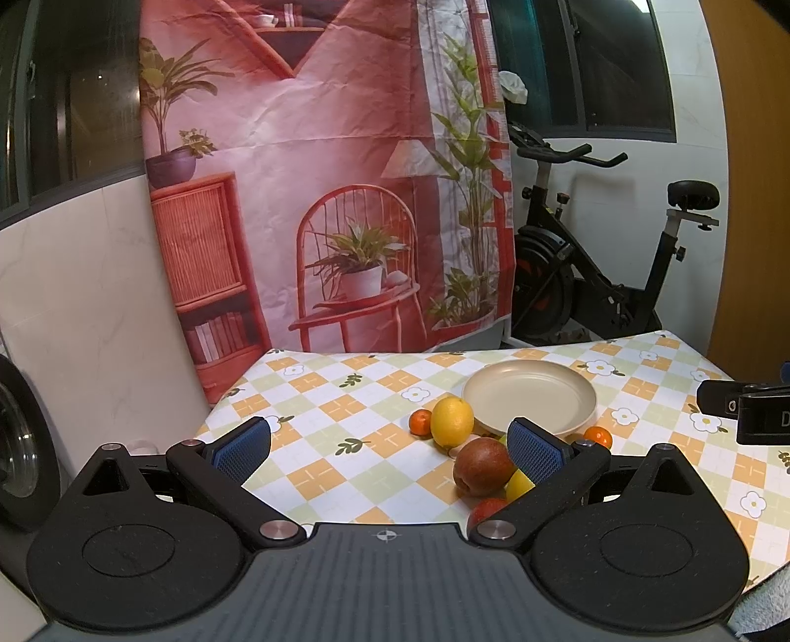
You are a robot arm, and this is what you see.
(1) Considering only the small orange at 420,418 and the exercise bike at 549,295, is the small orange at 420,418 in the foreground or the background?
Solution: the foreground
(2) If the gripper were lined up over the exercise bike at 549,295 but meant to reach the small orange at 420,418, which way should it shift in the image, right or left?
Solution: left
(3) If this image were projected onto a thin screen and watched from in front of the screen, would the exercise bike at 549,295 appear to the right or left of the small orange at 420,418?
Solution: right
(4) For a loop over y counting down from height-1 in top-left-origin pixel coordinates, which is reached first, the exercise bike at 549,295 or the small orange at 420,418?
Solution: the small orange
